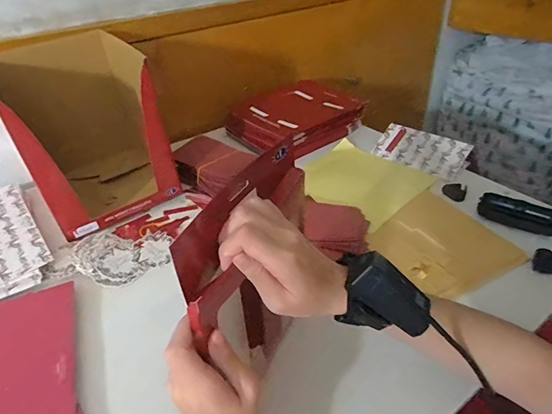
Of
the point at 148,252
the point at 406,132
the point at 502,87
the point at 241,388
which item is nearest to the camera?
the point at 241,388

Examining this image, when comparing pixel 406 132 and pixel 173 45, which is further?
pixel 173 45

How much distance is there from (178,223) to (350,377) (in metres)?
0.38

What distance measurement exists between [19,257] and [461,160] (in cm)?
75.7

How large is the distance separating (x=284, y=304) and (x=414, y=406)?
18.1cm

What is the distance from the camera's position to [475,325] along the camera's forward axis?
34.6cm

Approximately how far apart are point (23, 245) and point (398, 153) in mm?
682

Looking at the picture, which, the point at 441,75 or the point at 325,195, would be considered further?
the point at 441,75

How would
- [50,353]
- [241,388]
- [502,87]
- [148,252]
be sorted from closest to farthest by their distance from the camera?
[241,388] → [50,353] → [148,252] → [502,87]

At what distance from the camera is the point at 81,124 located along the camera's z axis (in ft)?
2.44

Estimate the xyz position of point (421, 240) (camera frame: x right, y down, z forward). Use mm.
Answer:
(216, 50, 581)

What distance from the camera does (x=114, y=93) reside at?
75.6cm

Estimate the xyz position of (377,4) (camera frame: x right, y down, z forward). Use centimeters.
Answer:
(31.1, -62.1, 119.8)

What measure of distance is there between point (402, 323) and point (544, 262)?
14.11 inches

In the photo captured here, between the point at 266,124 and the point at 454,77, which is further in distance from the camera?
the point at 454,77

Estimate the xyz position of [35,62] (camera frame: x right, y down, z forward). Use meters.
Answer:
(-0.414, -0.248, 0.672)

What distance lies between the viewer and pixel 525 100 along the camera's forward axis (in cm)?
125.8

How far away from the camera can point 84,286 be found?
1.738 feet

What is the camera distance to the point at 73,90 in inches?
28.26

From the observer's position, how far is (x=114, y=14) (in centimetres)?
72.9

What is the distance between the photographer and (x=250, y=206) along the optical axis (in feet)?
0.99

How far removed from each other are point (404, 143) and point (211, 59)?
0.51m

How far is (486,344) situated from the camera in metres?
0.34
